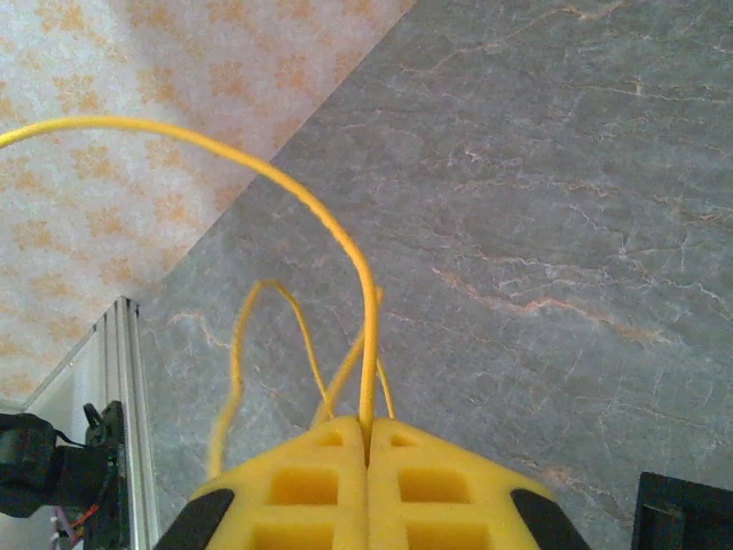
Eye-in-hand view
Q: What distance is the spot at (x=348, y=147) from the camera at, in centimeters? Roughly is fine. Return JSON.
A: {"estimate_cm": 55}
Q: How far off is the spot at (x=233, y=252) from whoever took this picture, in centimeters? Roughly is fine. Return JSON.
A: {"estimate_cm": 60}
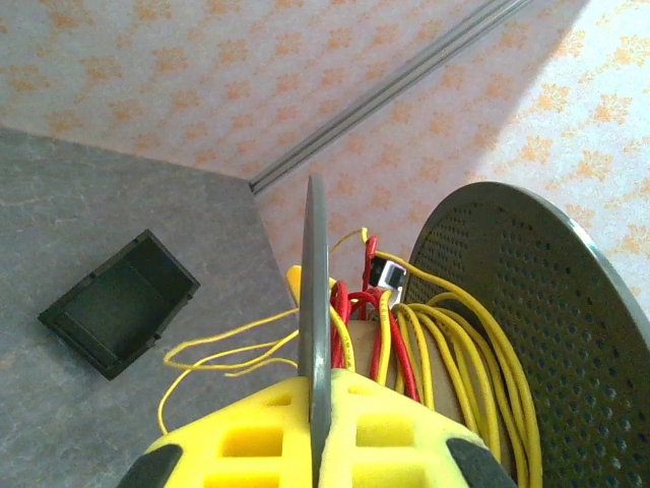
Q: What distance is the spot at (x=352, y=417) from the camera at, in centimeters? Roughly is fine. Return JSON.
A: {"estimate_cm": 7}
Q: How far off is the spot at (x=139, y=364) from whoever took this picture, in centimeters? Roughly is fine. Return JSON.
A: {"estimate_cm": 59}
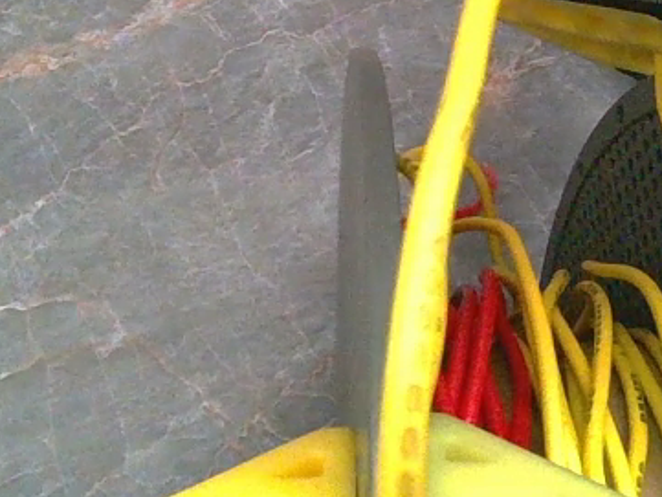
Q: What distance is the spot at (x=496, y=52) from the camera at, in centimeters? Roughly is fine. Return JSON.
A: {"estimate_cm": 26}
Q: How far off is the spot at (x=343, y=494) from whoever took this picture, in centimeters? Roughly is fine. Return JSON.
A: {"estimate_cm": 7}
